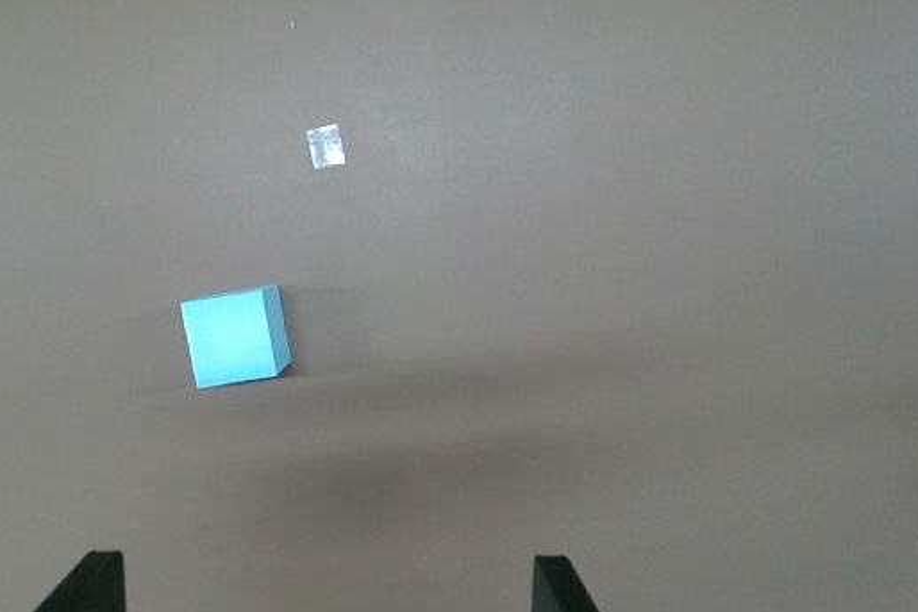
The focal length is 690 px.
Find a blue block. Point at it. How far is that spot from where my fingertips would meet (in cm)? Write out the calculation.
Where the fingertips would meet: pixel (331, 568), depth ≈ 16.4 cm
Blue block: pixel (236, 330), depth ≈ 47.5 cm
Ahead = object depth − fingertip depth = 47.5 − 16.4 = 31.1 cm
Right of the fingertips ≈ -8.5 cm
Down from the fingertips ≈ -4.6 cm
Total distance = √(ahead² + right² + down²) = √(31.1² + (-8.5)² + (-4.6)²) = 32.6 cm
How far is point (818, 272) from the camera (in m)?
0.515
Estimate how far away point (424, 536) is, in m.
0.555
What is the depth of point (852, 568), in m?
0.542
